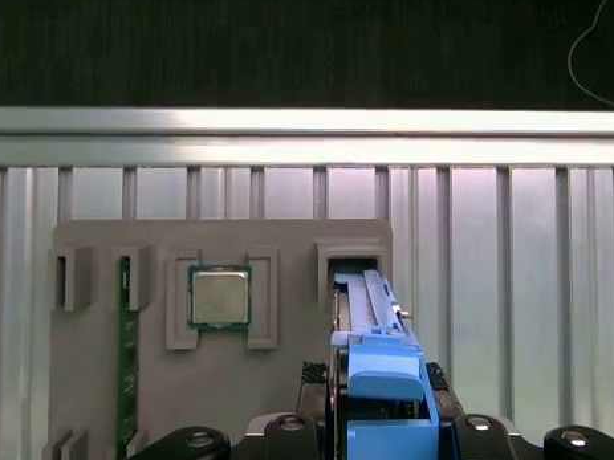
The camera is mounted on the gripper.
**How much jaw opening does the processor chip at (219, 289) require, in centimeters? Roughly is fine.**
About 3 centimeters

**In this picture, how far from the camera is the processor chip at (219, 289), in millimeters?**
About 311 millimeters

